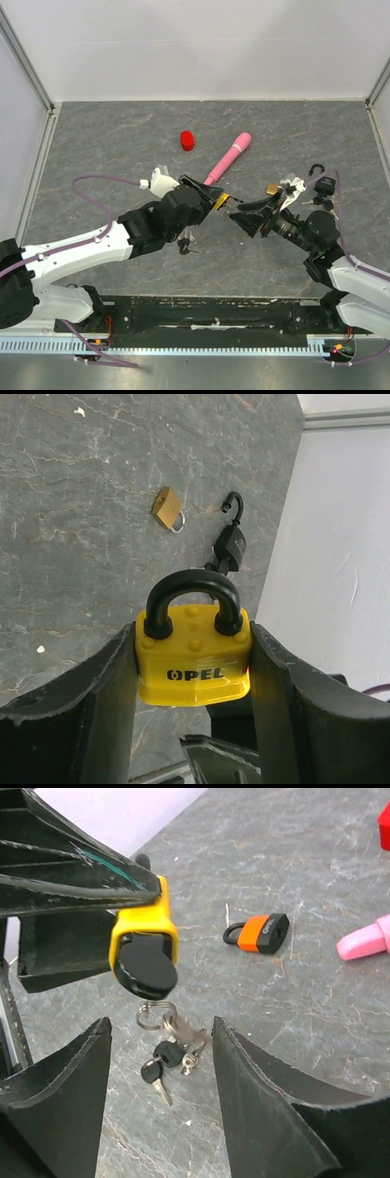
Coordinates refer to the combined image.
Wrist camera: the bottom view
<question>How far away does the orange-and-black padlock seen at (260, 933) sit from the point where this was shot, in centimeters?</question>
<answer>37.5 cm</answer>
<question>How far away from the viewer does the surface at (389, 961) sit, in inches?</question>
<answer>12.5 in</answer>
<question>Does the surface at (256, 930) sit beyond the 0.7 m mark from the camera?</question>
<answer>no</answer>
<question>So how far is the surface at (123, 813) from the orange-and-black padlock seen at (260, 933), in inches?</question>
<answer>21.2 in</answer>
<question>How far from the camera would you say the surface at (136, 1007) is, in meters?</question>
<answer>0.427 m</answer>
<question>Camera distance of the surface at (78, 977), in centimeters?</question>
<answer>19.5 cm</answer>
